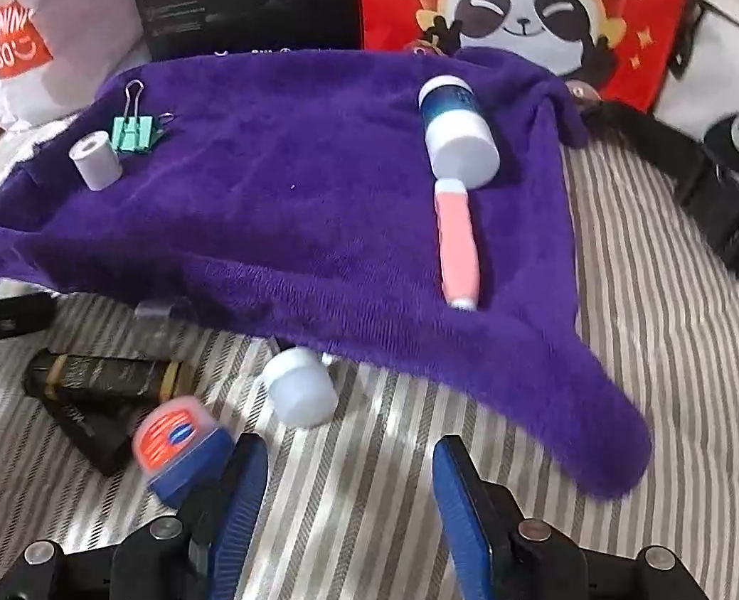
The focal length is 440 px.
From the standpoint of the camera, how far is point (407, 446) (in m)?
0.151

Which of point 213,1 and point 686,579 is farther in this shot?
point 213,1

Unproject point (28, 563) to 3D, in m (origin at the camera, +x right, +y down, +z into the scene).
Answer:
(-0.063, 0.048, 0.051)

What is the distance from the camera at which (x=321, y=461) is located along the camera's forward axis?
5.87 inches

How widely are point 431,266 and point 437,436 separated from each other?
7.8 centimetres

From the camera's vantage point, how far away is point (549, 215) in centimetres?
17.8

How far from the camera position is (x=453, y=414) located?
0.157m

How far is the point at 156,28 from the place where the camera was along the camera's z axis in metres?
0.316

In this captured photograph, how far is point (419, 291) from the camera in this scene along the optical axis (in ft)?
0.617

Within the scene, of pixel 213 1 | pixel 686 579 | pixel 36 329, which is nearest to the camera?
pixel 686 579

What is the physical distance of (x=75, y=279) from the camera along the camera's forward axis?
18.7 centimetres

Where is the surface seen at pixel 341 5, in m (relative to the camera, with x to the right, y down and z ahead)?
(-0.019, -0.231, 0.285)

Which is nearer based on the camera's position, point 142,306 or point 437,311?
point 437,311

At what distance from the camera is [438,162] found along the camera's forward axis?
8.44 inches

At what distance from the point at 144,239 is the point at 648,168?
33.3 cm

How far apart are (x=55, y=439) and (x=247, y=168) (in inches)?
7.21

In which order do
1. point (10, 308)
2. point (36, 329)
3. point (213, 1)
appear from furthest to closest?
point (213, 1) → point (36, 329) → point (10, 308)

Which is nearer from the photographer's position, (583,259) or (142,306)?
(142,306)

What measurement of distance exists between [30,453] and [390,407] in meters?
0.168

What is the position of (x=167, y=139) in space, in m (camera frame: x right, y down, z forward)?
(-0.145, -0.120, 0.280)

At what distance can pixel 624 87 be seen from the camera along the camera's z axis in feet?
0.850

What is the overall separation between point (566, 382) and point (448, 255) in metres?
0.077

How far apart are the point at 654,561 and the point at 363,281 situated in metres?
0.156
